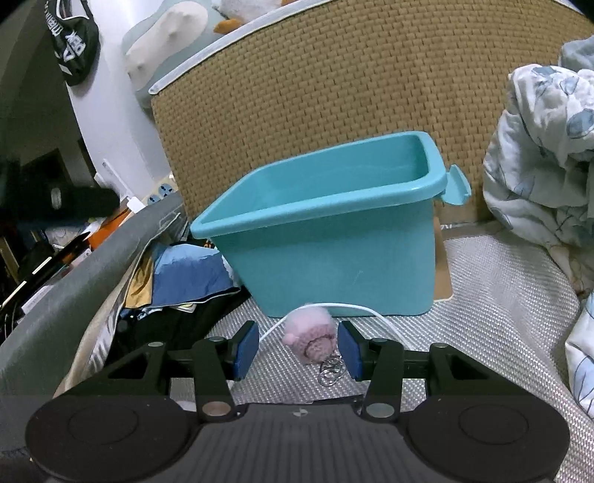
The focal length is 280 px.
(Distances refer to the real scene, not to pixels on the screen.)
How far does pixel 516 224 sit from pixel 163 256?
1.767ft

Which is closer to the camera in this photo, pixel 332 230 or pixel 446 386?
pixel 446 386

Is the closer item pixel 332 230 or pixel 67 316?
pixel 332 230

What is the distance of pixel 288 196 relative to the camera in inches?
15.75

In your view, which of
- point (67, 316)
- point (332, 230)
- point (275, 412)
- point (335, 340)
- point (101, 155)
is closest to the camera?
point (275, 412)

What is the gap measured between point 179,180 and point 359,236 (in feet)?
1.595

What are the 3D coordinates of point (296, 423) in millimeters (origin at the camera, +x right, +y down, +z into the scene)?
(0, 34, 52)

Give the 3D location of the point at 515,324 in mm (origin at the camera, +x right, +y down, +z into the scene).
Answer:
(206, 57, 197)

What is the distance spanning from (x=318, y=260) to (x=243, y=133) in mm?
334

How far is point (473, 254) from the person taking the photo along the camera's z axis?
1.012ft

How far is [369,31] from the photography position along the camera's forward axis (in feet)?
1.007

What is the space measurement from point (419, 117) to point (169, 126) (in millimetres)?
489

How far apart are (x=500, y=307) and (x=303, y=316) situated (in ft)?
0.675

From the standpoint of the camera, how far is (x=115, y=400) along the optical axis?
0.051 metres

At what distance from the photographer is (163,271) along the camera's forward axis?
0.415 meters

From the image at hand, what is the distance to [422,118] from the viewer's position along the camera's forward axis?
355 mm

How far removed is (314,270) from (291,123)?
0.295m

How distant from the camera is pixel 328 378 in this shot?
248 mm

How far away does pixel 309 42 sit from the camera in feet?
1.131

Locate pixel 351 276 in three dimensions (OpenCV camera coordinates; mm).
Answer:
(51, 12, 262)

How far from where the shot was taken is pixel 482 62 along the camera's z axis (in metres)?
0.270

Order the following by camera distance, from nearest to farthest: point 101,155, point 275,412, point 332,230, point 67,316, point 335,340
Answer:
point 275,412 → point 332,230 → point 335,340 → point 67,316 → point 101,155

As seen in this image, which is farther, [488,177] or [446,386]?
[488,177]
